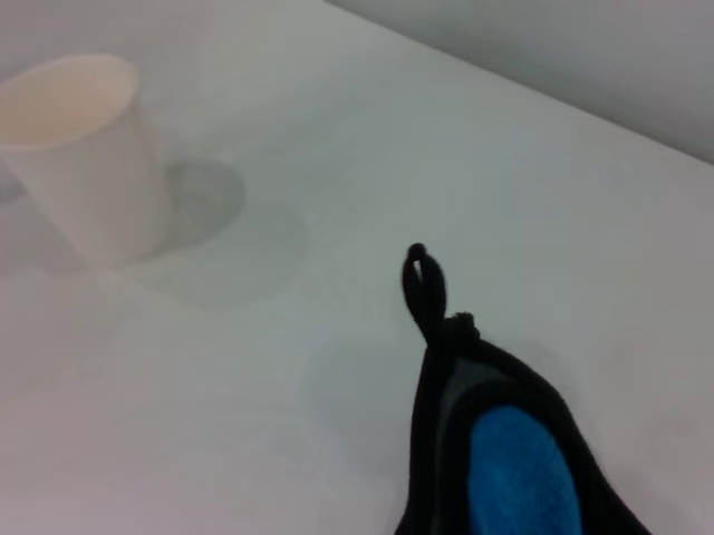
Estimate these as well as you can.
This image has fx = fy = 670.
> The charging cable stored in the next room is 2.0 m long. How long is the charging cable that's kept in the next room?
The charging cable is 2.0 m long.
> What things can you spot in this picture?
A paper-like cup, a black-and-blue fabric item with a loop, and a pale surface.
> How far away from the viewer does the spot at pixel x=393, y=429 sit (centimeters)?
roughly 30.4 centimeters
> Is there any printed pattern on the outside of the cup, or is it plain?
The outside of the cup looks plain, with no printed pattern visible.
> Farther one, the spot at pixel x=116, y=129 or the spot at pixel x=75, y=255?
the spot at pixel x=75, y=255
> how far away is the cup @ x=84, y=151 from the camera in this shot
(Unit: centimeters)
roughly 31.0 centimeters
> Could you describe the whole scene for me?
A pale, plain cup stands on a whitish surface at the upper left, casting soft shadows. At the lower right, a fabric-looking item with black edging, a blue patch and a small loop at its tip reaches into view. The picture is a little blurry, and a greyish area runs along the upper right beyond the edge of the surface.
